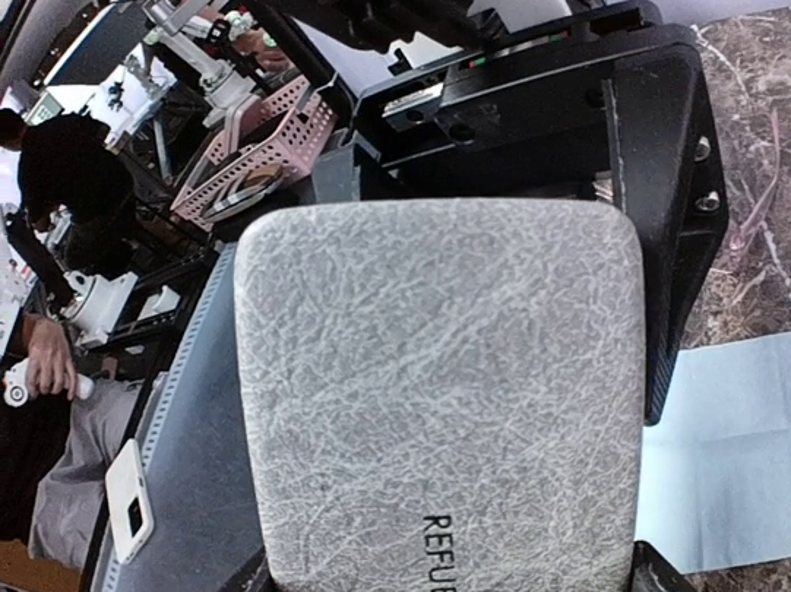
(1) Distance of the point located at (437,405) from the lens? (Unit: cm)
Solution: About 7.5 cm.
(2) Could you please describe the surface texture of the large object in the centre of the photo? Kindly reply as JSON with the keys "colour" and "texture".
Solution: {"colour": "light grey", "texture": "mottled, with fine whitish fibre-like streaks"}
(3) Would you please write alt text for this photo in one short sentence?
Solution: A grey, rounded-corner object is seen close up in front of a black gripper, with people and equipment in a workspace behind.
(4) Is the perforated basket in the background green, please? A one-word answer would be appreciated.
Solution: No
